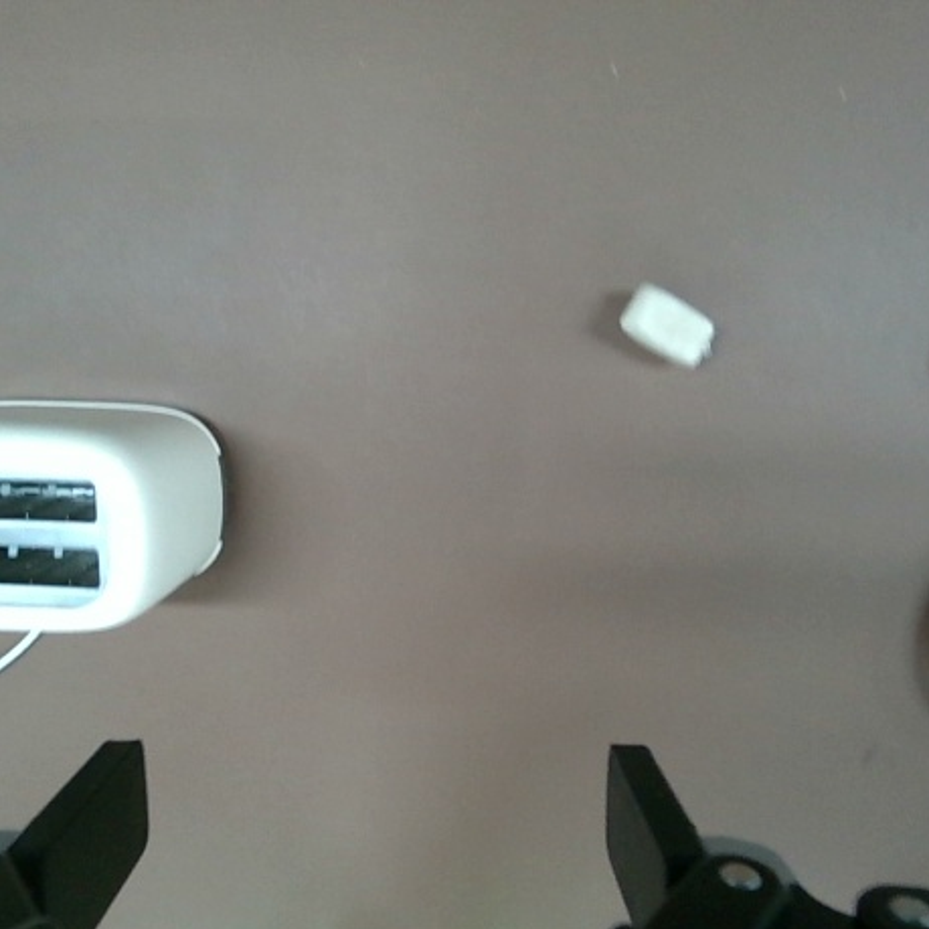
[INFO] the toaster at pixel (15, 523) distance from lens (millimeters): 499
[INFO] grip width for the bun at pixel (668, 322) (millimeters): 41
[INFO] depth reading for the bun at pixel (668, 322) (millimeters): 546
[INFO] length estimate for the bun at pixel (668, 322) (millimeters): 69
